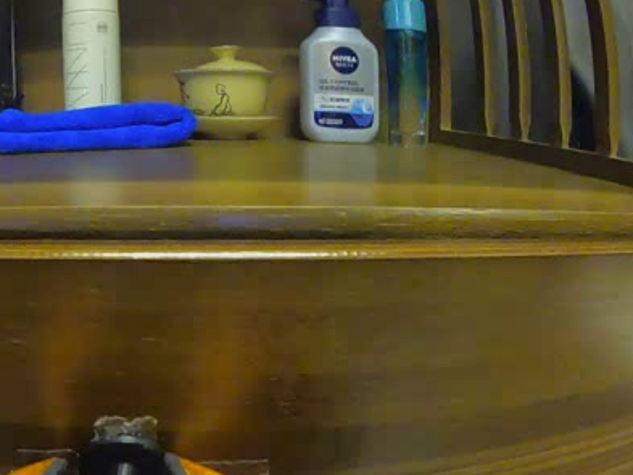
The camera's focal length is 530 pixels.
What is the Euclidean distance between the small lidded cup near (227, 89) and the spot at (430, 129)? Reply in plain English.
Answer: roughly 22.8 cm
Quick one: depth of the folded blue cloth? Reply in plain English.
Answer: Its depth is about 30.0 cm.
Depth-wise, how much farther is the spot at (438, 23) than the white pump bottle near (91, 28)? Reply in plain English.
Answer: 14.4 cm, approximately.
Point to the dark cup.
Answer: I can't see the dark cup here.
